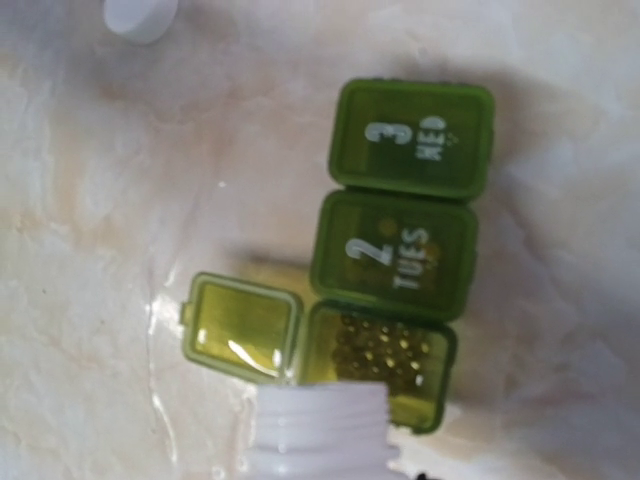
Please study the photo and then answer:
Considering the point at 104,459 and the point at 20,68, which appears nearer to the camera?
the point at 104,459

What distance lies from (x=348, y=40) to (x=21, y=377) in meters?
0.203

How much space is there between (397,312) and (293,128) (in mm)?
72

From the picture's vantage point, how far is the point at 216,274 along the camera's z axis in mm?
156

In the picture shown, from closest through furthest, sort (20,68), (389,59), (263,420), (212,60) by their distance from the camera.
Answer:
(263,420) → (389,59) → (212,60) → (20,68)

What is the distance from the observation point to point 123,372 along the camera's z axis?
0.617 feet

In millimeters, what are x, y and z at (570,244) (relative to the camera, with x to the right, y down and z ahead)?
(69, 1, 129)

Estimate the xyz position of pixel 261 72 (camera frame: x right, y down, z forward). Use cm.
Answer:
(-1.8, -5.8, 17.0)

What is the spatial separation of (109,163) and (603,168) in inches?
6.91

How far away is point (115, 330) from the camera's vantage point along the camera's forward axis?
0.191m

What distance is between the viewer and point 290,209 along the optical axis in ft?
0.534

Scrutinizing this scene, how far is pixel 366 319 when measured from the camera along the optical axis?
5.11 inches

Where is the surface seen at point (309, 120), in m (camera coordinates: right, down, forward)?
(-0.002, -0.039, 0.162)

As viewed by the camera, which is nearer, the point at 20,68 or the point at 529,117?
the point at 529,117

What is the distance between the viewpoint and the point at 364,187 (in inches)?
5.11

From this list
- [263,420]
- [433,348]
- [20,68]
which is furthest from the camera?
[20,68]

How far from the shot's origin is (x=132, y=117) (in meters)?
0.193

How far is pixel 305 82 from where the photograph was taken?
0.534 ft

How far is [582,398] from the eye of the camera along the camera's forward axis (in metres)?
0.126

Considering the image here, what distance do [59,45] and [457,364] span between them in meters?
0.217

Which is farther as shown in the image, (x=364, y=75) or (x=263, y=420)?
(x=364, y=75)

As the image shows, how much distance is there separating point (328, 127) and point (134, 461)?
0.146 metres
